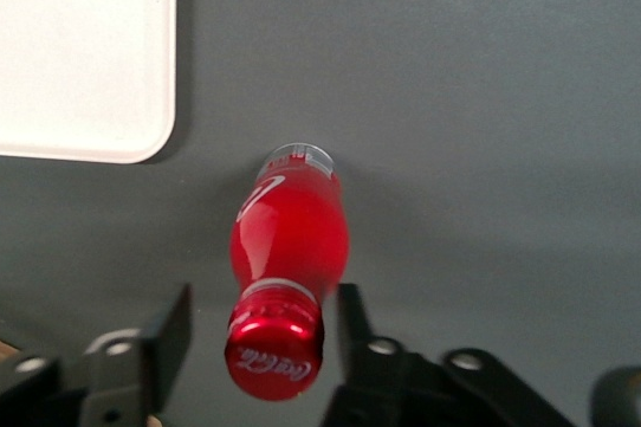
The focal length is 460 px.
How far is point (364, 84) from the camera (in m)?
0.288
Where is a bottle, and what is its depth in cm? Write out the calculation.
Position in the image: (292, 232)
Endpoints: (232, 268), (342, 276)
Size in pixels = √((342 - 232)² + (276 - 268)²) = 110 px
Actual size ≈ 4.2 cm
Depth = focal length · actual size / size in pixels = 460 · 4.2 / 110 = 17.6 cm
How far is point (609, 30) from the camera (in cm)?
27.8
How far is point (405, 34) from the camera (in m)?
0.282
